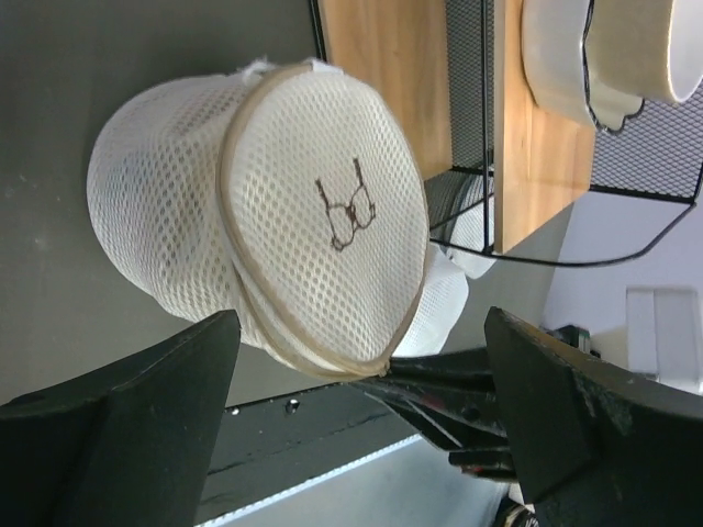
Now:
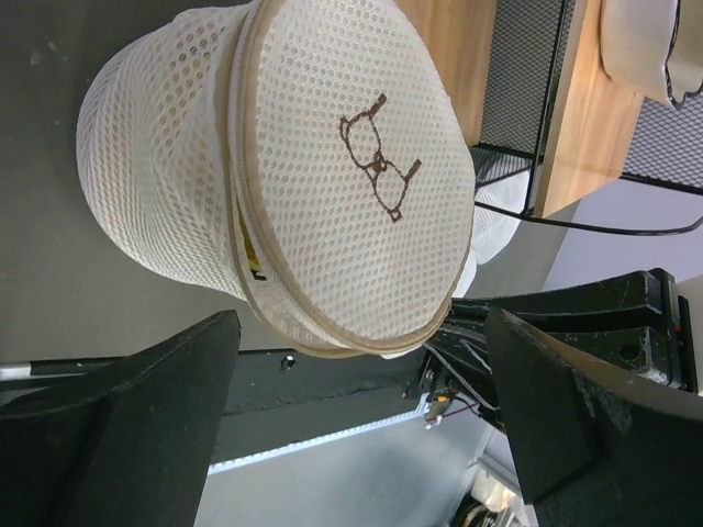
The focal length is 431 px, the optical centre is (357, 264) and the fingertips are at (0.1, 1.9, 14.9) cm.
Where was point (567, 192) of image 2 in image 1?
[526, 221]
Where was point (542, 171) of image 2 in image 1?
[494, 208]
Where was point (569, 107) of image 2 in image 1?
[509, 149]
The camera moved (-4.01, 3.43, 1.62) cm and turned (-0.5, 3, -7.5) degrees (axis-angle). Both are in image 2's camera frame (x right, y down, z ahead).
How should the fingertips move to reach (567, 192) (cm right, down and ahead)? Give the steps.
Match in image 1: (526, 221)
Lens distortion: small
Corrected for the turn = (526, 221) rotated by (0.5, -3, 7.5) degrees = (505, 239)
Shift in x = 505 - 567 = -62 px
Pixels from centre = 505 - 357 = 148 px
Depth = (focal length * move right - pixels from centre * move ahead) / shift = (431 * (-4.01) - 148 * 1.62) / (-62) = (-1728.31 - 239.76) / (-62) = -1968.07 / (-62) = 31.7 cm
Right of the camera ~ 15.7 cm
Down from the camera ~ -5.3 cm
Offset = (right, down, depth) - fingertips = (15.7, -5.3, 31.7) - (0.1, 1.9, 14.9) = (15.6, -7.2, 16.8) cm
Would closing now pinch that exact spot? no
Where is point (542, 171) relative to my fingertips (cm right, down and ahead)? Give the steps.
Match in image 1: (494, 208)
Lens distortion: small
Corrected for the turn = (494, 208) rotated by (0.5, -3, 7.5) degrees = (476, 222)
Shift in x = 476 - 542 = -66 px
Pixels from centre = 476 - 357 = 119 px
Depth = (focal length * move right - pixels from centre * move ahead) / shift = (431 * (-4.01) - 119 * 1.62) / (-66) = (-1728.31 - 192.78) / (-66) = -1921.09 / (-66) = 29.1 cm
Right of the camera = (x - centre x) * depth / focal length = (542 - 357) * 29.1 / 431 = 12.5 cm
Down from the camera = (y - centre y) * depth / focal length = (171 - 264) * 29.1 / 431 = -6.3 cm
Offset = (right, down, depth) - fingertips = (12.5, -6.3, 29.1) - (0.1, 1.9, 14.9) = (12.4, -8.2, 14.2) cm
Would closing now pinch that exact spot? no
